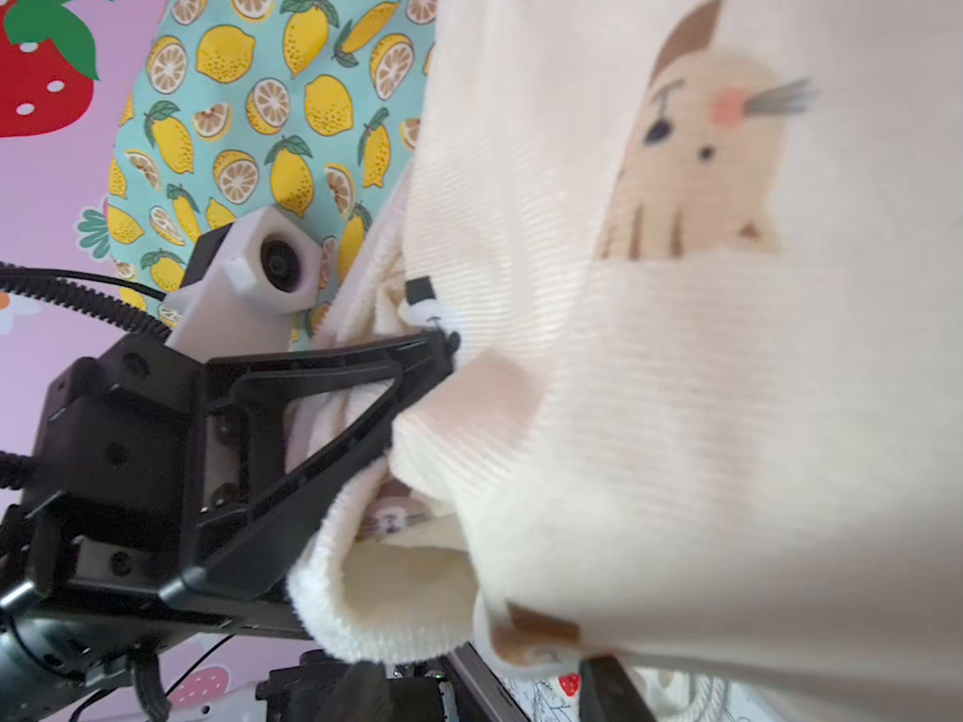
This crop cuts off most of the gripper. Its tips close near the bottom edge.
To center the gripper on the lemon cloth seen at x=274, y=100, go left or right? Left.
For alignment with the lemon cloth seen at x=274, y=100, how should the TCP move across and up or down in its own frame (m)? 0.113 meters to the left, 0.084 meters up.
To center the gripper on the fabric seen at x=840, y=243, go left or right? Right.
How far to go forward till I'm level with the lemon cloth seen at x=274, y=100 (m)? Roughly 0.261 meters.
